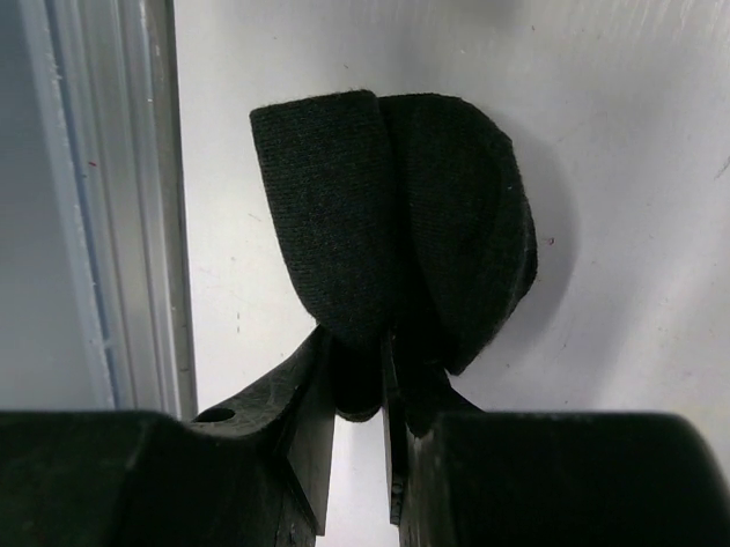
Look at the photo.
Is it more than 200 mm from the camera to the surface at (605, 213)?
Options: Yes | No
No
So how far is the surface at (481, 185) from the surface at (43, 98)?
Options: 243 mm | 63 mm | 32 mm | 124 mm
243 mm
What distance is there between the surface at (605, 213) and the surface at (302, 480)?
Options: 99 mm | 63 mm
99 mm
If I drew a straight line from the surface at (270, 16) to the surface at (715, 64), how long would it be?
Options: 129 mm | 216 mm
129 mm
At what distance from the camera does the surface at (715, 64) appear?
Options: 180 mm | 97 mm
97 mm
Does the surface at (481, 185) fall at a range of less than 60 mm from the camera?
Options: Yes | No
No
